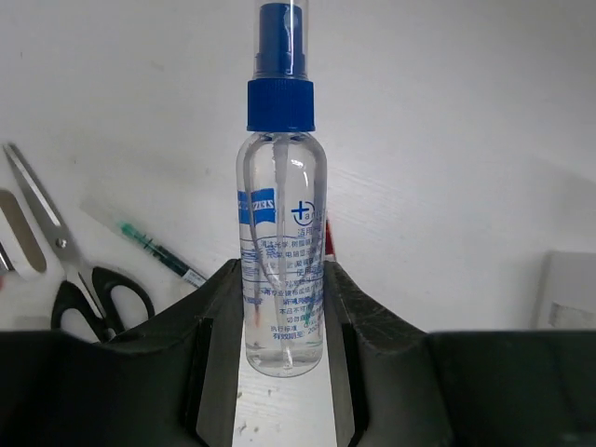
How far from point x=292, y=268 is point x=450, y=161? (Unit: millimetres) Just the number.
260

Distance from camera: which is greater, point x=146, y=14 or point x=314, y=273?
point x=146, y=14

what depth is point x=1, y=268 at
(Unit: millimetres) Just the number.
233

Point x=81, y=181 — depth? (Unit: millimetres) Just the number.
246

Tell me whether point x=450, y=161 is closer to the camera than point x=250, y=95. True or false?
False

